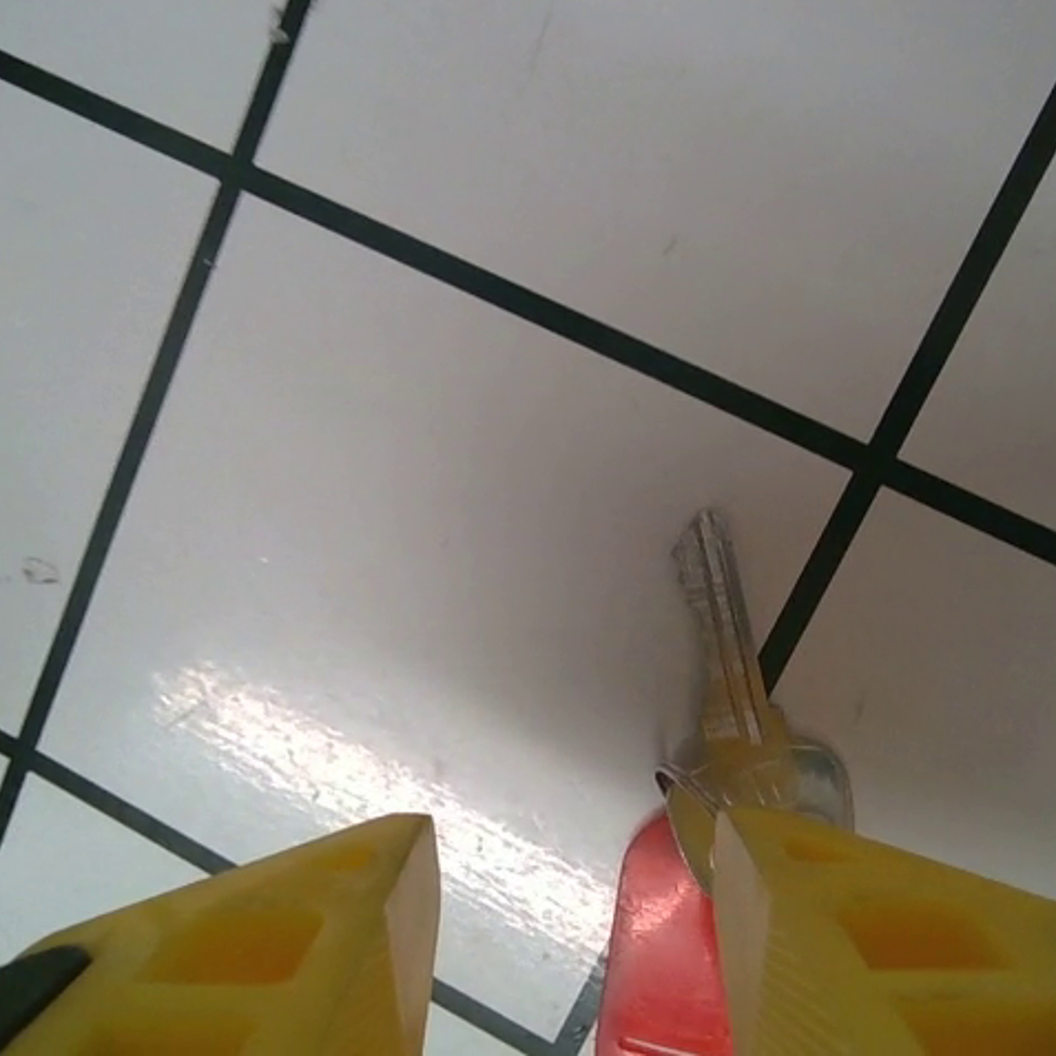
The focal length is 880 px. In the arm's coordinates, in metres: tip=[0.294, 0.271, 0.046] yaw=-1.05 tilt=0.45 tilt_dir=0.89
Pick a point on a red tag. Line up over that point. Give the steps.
Red tag: pixel (656, 935)
Spot straight below the gripper: (613, 761)
Gap right in the picture ~ 0.006 m
Gap up in the picture ~ -0.025 m
Picture right, in the arm's axes = (cos(yaw), sin(yaw)) = (cos(-1.05), sin(-1.05)) = (0.498, -0.867)
Picture up, in the arm's axes = (-sin(yaw), cos(yaw)) = (0.867, 0.498)
Move = gap right * picture right + gap up * picture up = 0.006 * (0.498, -0.867) + (-0.025) * (0.867, 0.498) = (-0.019, -0.018) m
New position = tip + move = (0.294, 0.271) + (-0.019, -0.018) = (0.275, 0.253) m
Length of the move = sqrt((-0.019)**2 + (-0.018)**2) = 0.026 m
Lined up before moving (within 0.02 m)? 0.026 >= 0.02, so no
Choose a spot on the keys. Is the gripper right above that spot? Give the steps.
Keys: pixel (733, 669)
Spot straight below the gripper: (613, 761)
Gap right in the picture ~ 0.017 m
Gap up in the picture ~ 0.014 m
Picture right, in the arm's axes = (cos(yaw), sin(yaw)) = (cos(-1.05), sin(-1.05)) = (0.498, -0.867)
Picture up, in the arm's axes = (-sin(yaw), cos(yaw)) = (0.867, 0.498)
Move = gap right * picture right + gap up * picture up = 0.017 * (0.498, -0.867) + 0.014 * (0.867, 0.498) = (0.021, -0.008) m
New position = tip + move = (0.294, 0.271) + (0.021, -0.008) = (0.315, 0.263) m
Length of the move = sqrt(0.021**2 + (-0.008)**2) = 0.022 m
Lined up (within 0.02 m)? 0.022 >= 0.02, so no
